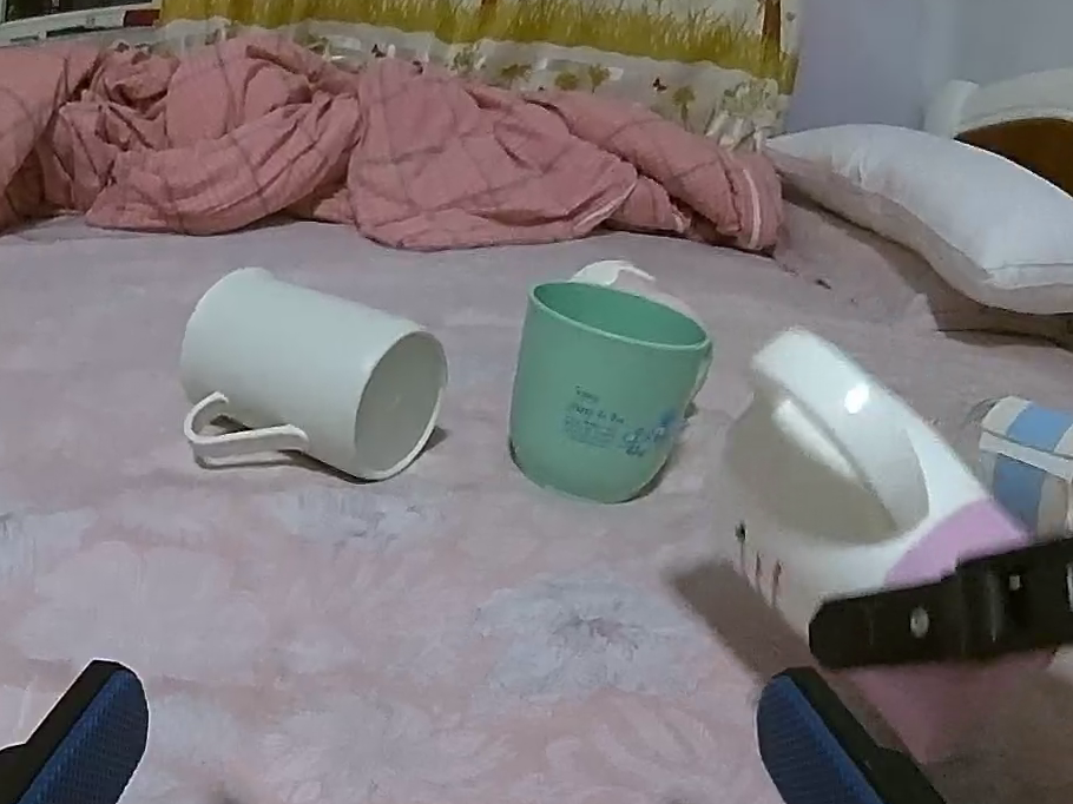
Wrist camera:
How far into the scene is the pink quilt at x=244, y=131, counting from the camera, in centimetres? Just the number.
88.9
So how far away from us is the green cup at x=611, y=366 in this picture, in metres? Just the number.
0.306
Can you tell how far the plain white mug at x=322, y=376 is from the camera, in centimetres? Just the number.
30.5
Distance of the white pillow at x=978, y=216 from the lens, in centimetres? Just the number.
68.2
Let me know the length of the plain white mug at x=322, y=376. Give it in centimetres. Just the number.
13.1
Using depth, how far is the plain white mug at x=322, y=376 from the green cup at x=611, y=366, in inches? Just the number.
4.9
